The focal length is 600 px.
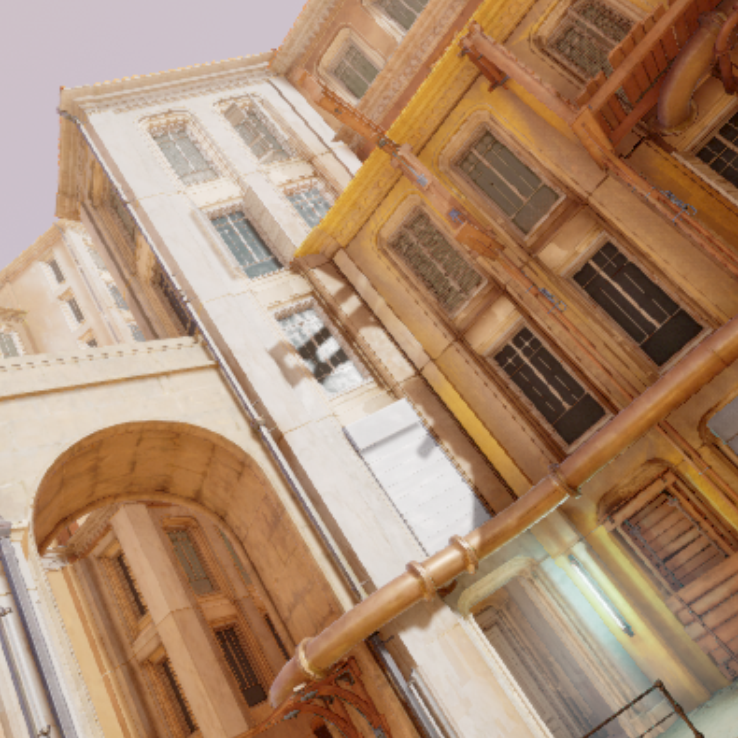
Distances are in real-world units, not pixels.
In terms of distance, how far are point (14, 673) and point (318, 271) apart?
10.3 metres

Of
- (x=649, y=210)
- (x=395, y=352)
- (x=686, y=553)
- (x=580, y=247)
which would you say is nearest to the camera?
(x=686, y=553)

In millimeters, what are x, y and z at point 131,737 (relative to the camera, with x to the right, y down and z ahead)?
(-6878, 10740, 17002)

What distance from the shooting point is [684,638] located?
31.5 feet

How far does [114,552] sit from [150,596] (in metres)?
2.91

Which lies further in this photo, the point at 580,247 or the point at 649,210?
the point at 580,247

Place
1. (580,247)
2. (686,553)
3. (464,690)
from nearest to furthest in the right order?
(464,690)
(686,553)
(580,247)

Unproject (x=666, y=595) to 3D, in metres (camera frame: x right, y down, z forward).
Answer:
(5.18, 3.94, 9.93)

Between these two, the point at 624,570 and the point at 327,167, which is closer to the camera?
the point at 624,570

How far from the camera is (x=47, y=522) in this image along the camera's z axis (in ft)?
37.2

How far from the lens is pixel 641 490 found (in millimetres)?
10355

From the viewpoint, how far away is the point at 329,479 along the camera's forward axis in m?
11.3

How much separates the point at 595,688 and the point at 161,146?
57.3 ft

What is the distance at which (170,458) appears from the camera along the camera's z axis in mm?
12528

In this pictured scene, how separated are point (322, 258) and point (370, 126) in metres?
3.47

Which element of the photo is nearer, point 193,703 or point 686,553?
point 686,553

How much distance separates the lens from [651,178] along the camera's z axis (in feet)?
35.8

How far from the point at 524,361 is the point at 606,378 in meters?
1.89

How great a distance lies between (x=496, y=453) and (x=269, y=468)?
4.51m

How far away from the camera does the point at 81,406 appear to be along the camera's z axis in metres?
11.1

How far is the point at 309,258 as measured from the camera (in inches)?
590

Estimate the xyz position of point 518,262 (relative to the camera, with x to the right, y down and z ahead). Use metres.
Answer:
(3.05, -2.12, 12.17)

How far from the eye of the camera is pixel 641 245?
35.5ft
